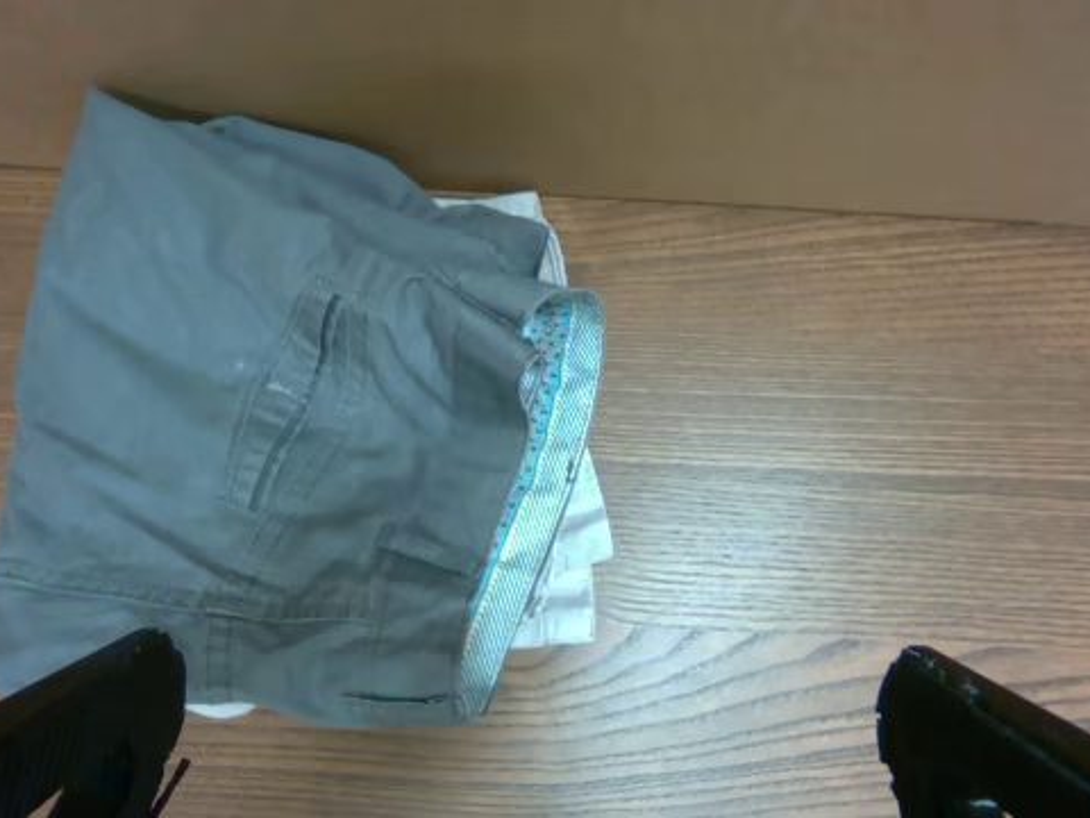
need width of the grey cloth

The estimated width of the grey cloth is 10.3 inches.

